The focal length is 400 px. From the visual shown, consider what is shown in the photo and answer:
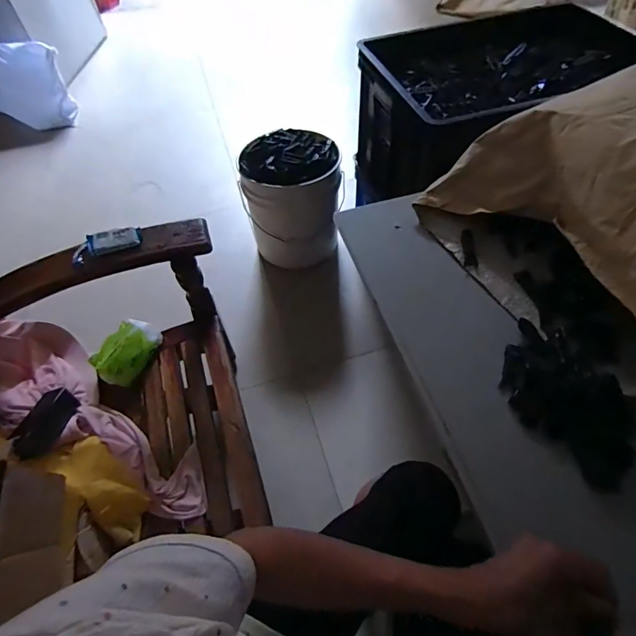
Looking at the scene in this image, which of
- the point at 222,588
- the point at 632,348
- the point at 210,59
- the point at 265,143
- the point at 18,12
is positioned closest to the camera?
the point at 222,588

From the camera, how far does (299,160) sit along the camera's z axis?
3.388 feet

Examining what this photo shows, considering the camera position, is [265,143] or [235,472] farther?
[265,143]

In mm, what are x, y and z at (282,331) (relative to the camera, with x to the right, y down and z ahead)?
(-105, 41, 1167)

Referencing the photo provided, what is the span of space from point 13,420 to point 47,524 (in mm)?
310

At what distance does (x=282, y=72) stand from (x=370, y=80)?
49.87 inches

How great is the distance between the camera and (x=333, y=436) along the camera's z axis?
37.55 inches

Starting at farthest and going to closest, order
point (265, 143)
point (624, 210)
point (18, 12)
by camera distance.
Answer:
point (18, 12) > point (265, 143) > point (624, 210)

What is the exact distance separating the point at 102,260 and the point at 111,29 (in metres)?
1.891

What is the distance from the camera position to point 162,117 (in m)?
1.665

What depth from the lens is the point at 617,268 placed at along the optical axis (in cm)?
41.6

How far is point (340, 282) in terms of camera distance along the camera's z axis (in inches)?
46.08

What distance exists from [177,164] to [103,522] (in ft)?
4.574

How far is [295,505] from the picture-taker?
0.892 metres

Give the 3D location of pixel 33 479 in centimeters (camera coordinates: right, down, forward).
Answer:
(-35.9, 20.3, 49.8)

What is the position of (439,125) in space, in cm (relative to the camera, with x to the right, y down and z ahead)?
(21.7, -34.6, 73.0)

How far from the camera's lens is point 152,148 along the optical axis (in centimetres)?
160.3

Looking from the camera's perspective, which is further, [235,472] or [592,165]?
[235,472]

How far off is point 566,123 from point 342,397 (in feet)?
2.310

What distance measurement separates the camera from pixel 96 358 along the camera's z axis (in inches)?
29.33

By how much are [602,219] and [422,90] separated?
0.566m

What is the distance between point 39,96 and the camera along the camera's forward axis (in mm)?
1492

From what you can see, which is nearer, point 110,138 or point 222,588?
point 222,588
